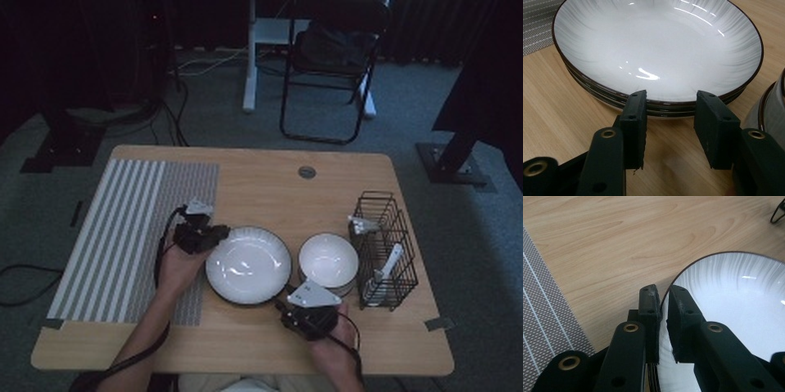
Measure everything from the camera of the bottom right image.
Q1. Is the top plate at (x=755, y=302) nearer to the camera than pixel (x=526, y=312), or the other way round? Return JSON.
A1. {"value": "pixel (x=526, y=312)"}

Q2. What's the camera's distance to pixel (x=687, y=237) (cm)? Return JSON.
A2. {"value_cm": 23.2}

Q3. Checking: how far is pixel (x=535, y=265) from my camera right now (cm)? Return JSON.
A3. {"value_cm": 16.1}

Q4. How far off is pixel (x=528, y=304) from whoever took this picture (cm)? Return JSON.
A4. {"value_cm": 14.1}

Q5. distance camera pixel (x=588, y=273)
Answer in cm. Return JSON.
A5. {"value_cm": 17.0}

